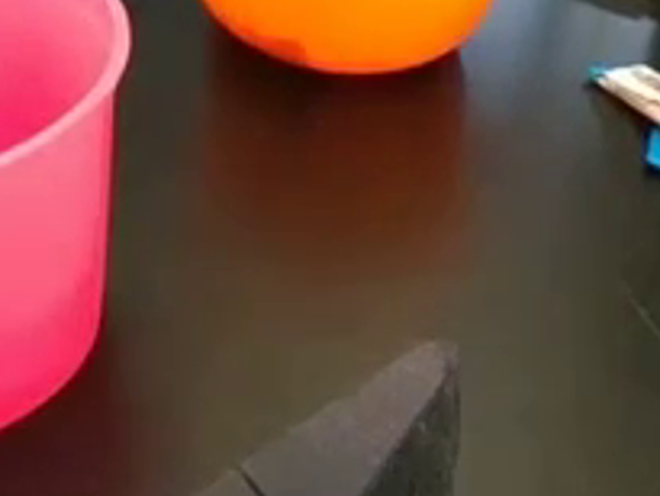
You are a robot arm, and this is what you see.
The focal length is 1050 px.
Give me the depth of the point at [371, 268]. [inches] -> 16.5
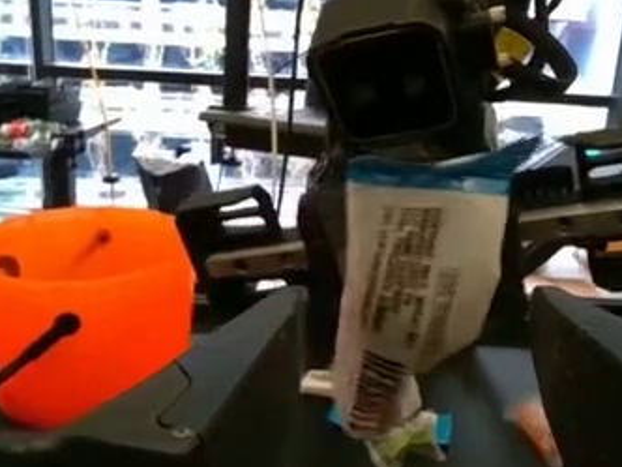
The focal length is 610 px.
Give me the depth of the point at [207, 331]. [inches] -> 24.7
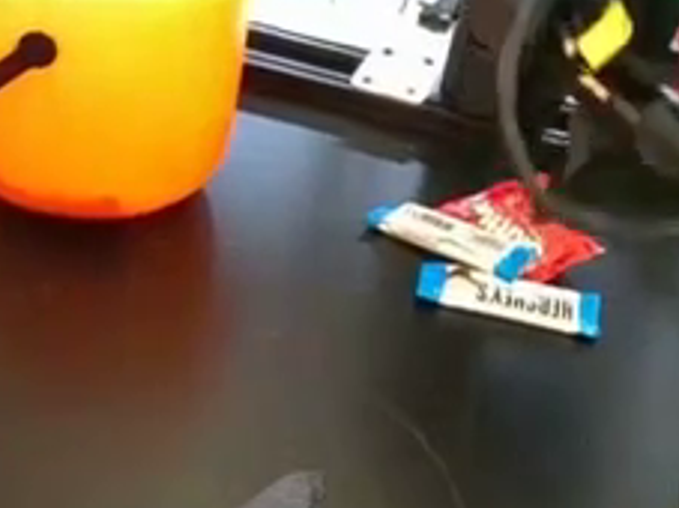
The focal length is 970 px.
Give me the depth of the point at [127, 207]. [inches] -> 19.6
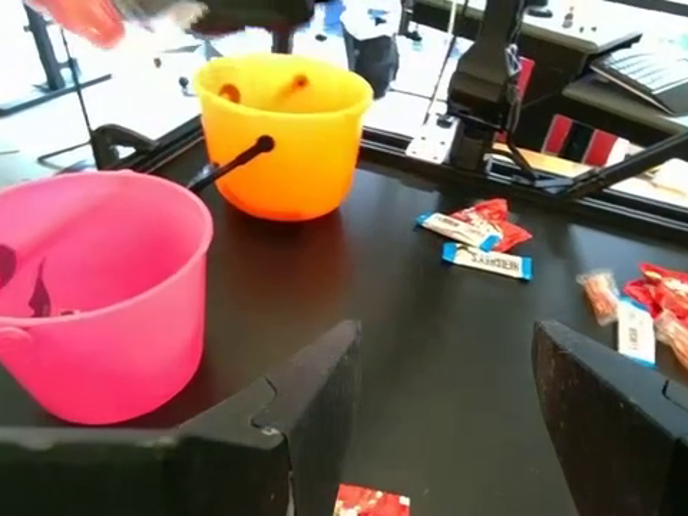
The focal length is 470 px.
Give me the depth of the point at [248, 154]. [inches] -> 16.6
